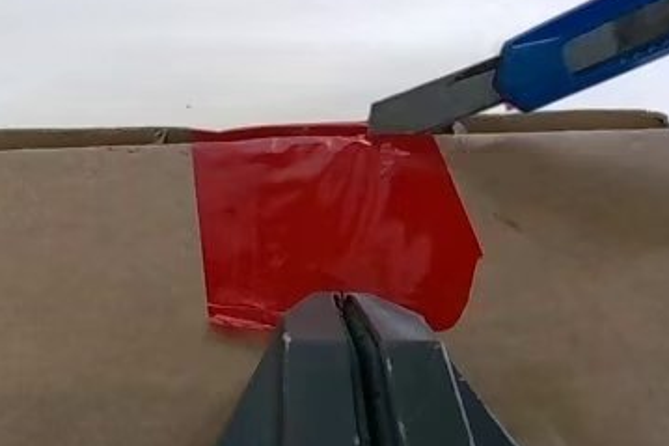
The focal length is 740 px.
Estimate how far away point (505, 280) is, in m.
0.119
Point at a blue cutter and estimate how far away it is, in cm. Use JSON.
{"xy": [666, 6], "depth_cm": 13.3}
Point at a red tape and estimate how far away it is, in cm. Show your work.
Location: (330, 230)
Endpoints: (200, 228), (473, 225)
Apparent size = √((473 − 200)² + (228 − 225)²) = 273 px
Actual size ≈ 4.6 cm
Depth = focal length × actual size ÷ apparent size = 740 × 4.6 ÷ 273 = 12.5 cm
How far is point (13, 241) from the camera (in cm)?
11.6
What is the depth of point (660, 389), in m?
0.107
